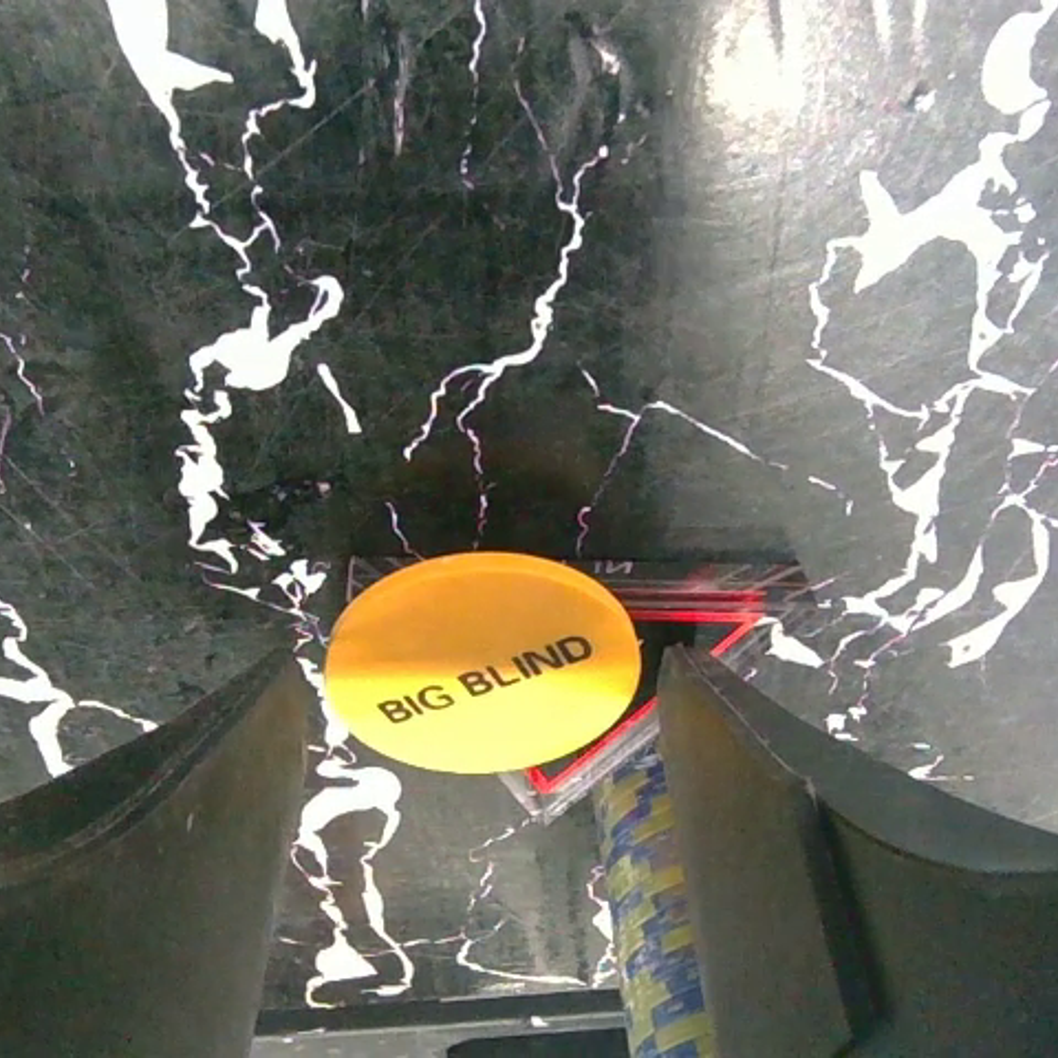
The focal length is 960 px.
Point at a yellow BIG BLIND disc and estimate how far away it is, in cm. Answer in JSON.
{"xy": [483, 660], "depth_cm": 14.2}
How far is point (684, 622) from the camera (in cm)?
14.8
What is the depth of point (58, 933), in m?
0.06
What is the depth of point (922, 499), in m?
0.14
